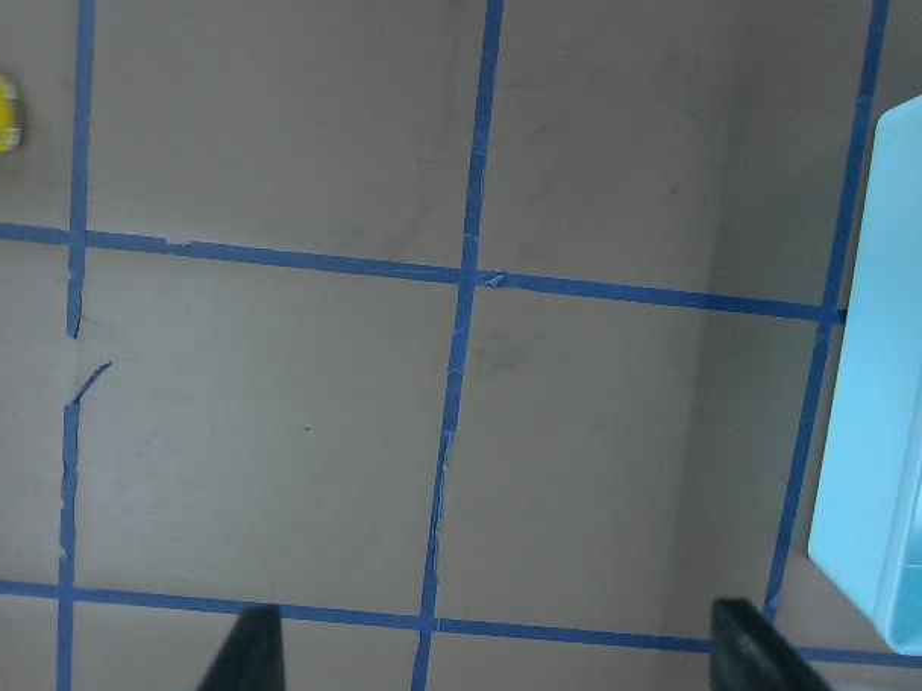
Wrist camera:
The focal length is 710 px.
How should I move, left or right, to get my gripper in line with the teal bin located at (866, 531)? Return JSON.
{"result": "right"}
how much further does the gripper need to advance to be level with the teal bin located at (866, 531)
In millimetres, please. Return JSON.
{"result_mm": 254}
